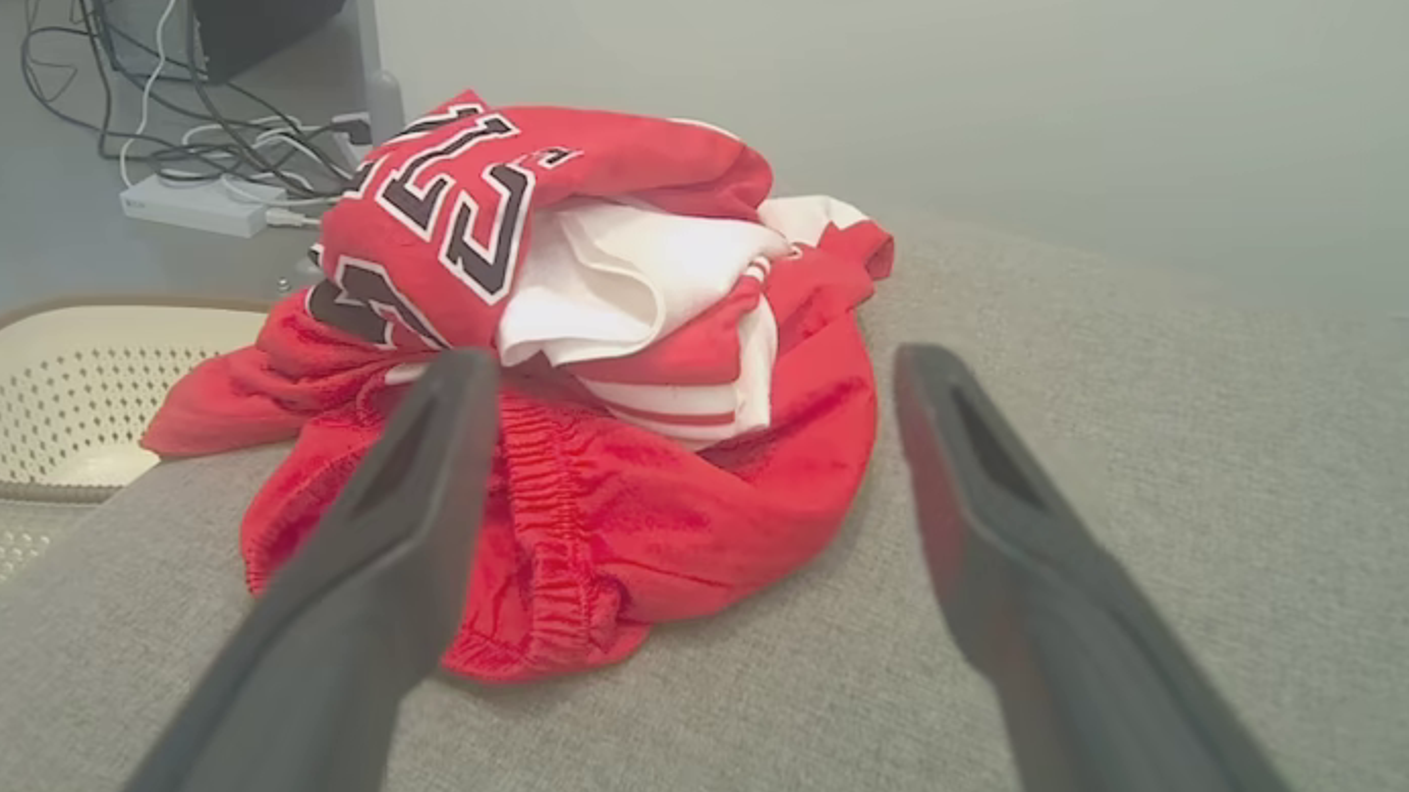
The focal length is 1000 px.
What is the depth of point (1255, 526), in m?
0.31
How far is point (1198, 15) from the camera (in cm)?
68.2
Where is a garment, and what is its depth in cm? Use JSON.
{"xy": [571, 237], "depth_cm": 30.2}
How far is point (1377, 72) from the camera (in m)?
0.65
